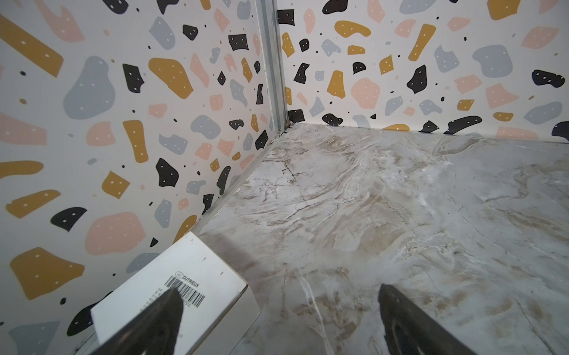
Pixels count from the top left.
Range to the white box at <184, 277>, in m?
0.165 meters
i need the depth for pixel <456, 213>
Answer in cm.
23.8 centimeters
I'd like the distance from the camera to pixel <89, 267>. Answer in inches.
8.9 inches
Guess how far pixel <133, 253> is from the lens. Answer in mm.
265 millimeters
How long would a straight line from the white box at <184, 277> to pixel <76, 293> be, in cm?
16.1 centimeters
